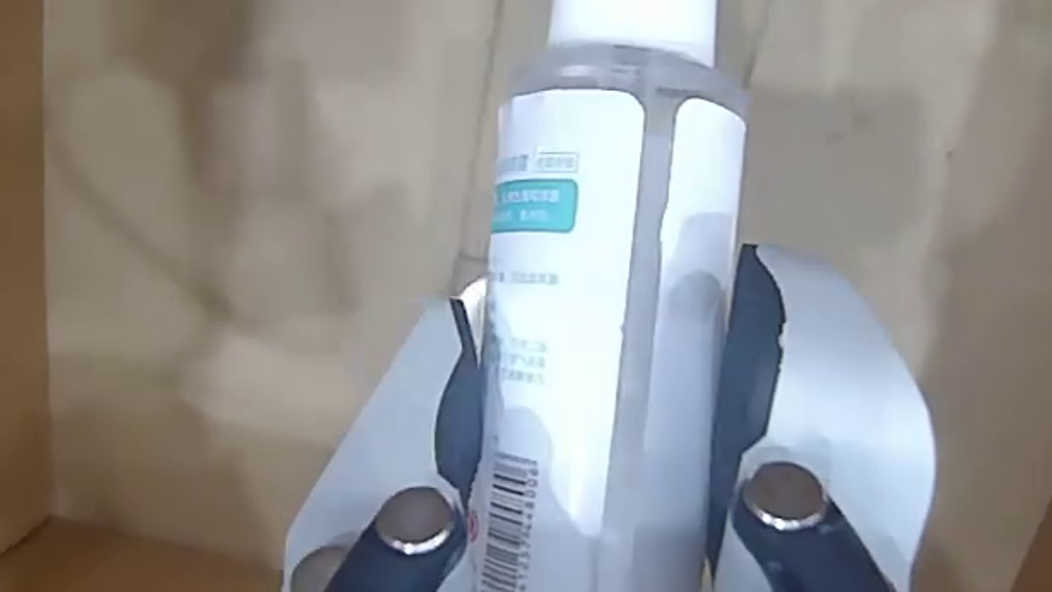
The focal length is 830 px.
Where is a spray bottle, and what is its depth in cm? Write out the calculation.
Position in the image: (621, 134)
Endpoints: (492, 238), (734, 257)
Size in the image = √((734 - 492)² + (257 - 238)²) = 243 px
Actual size ≈ 3.6 cm
Distance from the camera = focal length × actual size / size in the image = 830 × 3.6 / 243 = 12.3 cm
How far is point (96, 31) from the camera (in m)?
0.212
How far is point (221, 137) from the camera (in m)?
0.219
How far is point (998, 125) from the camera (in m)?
0.199
